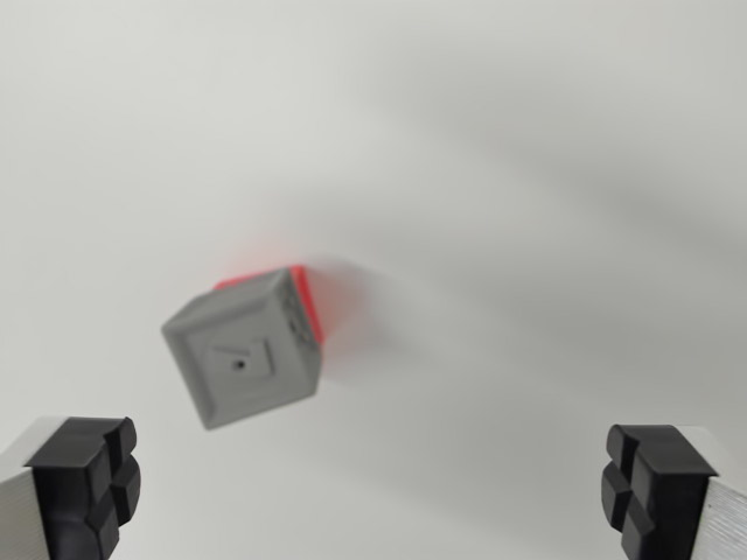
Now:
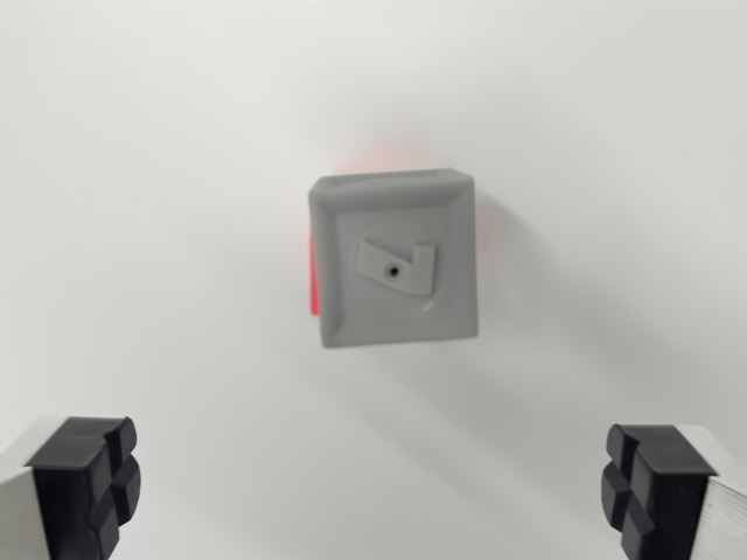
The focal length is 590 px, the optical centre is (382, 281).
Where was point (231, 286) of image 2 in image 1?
[177, 379]
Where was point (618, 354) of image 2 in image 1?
[496, 357]
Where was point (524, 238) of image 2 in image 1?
[390, 286]
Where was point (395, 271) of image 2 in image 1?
[241, 364]
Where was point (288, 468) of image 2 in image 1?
[264, 510]
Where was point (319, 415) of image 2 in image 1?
[275, 463]
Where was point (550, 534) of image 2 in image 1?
[492, 516]
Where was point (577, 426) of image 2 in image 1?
[483, 422]
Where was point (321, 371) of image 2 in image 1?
[266, 428]
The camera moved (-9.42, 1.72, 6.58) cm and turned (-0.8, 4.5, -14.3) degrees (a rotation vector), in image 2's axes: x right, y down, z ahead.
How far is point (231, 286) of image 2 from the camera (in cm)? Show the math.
In image 1: (177, 379)
Lens distortion: small
Without the rotation = (177, 379) rotated by (0.8, -4.5, 14.3) degrees = (107, 313)
Disparity in x = 107 - 231 = -124 px
Pixels from centre = 107 - 382 = -275 px
Depth = (focal length * move right - pixels from centre * move ahead) / disparity = (590 * (-9.42) - (-275) * 6.58) / (-124) = (-5557.8 - (-1809.5)) / (-124) = -3748.3 / (-124) = 30.2 cm
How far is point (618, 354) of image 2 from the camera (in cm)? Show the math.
In image 1: (496, 357)
Lens distortion: small
Without the rotation = (496, 357) rotated by (0.8, -4.5, 14.3) degrees = (428, 368)
Disparity in x = 428 - 618 = -190 px
Pixels from centre = 428 - 382 = 46 px
Depth = (focal length * move right - pixels from centre * move ahead) / disparity = (590 * (-9.42) - 46 * 6.58) / (-190) = (-5557.8 - 302.68) / (-190) = -5860.48 / (-190) = 30.8 cm
